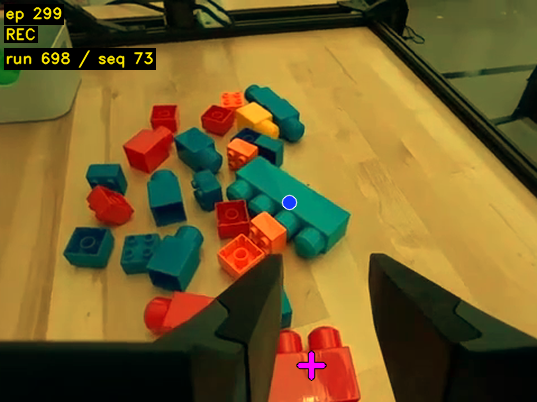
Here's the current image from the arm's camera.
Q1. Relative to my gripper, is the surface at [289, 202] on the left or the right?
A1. Left

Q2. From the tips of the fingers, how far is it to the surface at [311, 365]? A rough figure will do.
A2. About 190 millimeters

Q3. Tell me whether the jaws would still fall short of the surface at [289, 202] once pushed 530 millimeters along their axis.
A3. Nope

